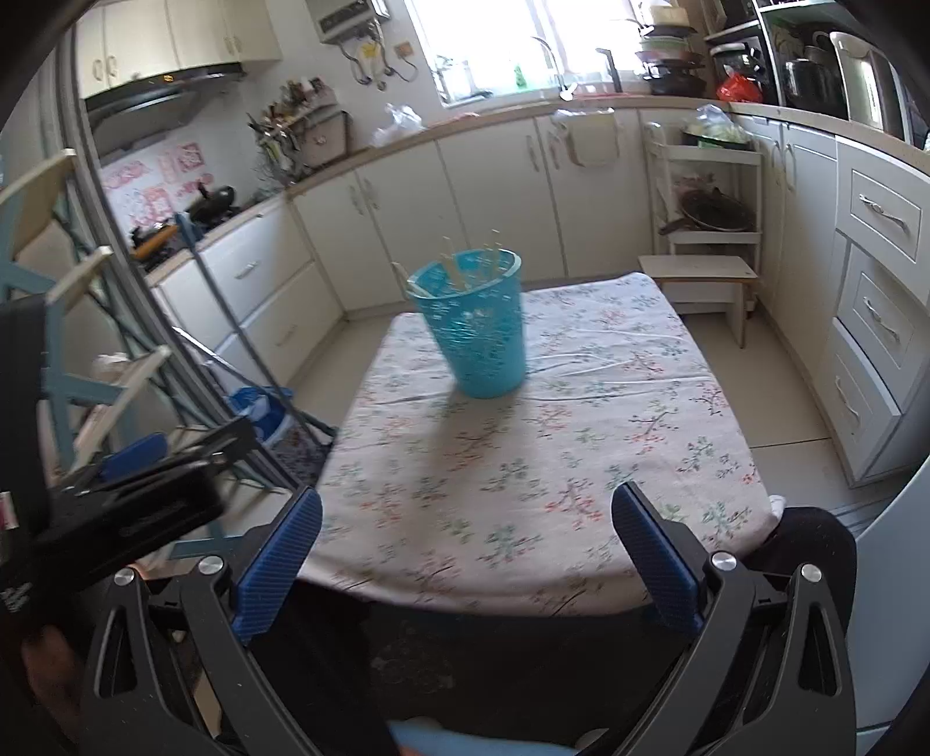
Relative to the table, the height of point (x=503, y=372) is 3.4 centimeters.
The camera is 30.4 centimeters above the table.
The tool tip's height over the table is 19.6 centimeters.
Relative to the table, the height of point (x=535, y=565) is 0.0 centimeters.
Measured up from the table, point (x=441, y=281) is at 13.4 centimeters.
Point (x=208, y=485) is 24.2 centimeters above the table.
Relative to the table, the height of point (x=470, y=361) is 6.4 centimeters.
